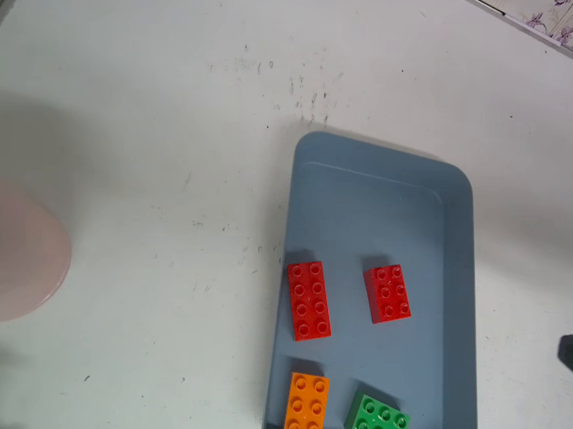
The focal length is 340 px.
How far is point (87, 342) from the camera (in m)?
0.269
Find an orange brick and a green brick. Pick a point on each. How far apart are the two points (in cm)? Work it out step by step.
Orange brick: at (310, 386), depth ≈ 28.5 cm
Green brick: at (375, 423), depth ≈ 29.4 cm
Difference in the image plane ≈ 6.3 cm
Depth difference = 29.4 - 28.5 = 0.9 cm
Distance = sqrt(difference in the image plane^2 + depth difference^2) = sqrt(6.3^2 + 0.9^2) = 6.4 cm
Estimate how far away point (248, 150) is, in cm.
34.0
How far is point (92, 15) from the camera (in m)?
0.327
